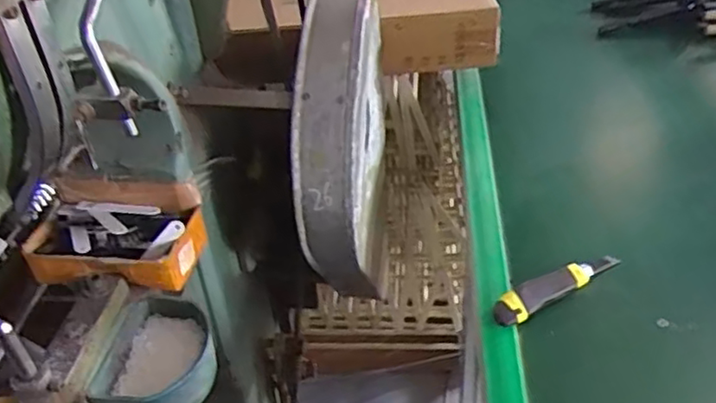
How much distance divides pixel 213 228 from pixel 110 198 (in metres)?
0.131

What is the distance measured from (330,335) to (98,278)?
1.018 m

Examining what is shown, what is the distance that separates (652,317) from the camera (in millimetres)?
786

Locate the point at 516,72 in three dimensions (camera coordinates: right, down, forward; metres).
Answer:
(0.295, -0.241, 1.249)

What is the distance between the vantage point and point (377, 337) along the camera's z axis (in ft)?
5.582

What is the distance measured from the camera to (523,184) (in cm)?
102.1

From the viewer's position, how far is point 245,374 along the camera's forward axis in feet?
3.492

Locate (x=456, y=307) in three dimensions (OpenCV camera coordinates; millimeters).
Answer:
(236, 255, 1613)

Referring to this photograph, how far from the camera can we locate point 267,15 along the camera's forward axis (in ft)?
3.422

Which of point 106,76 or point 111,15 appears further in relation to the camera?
point 111,15

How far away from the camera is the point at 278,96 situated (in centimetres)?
76.9

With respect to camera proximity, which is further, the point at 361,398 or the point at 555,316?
the point at 361,398

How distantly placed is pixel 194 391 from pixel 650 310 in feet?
1.741

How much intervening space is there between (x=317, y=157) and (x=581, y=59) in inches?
29.42

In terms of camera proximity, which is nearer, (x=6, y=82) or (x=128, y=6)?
(x=6, y=82)

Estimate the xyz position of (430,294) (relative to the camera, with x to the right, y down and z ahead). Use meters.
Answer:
(0.172, 0.222, 1.600)

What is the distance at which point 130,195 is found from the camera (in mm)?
804

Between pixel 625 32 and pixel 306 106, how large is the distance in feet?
2.681

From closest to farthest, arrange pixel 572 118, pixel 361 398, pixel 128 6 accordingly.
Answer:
pixel 128 6 < pixel 572 118 < pixel 361 398

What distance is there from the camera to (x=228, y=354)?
1.004 metres

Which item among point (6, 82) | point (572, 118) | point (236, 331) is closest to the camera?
point (6, 82)

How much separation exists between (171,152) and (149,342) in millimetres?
221

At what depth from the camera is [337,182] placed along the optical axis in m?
0.777
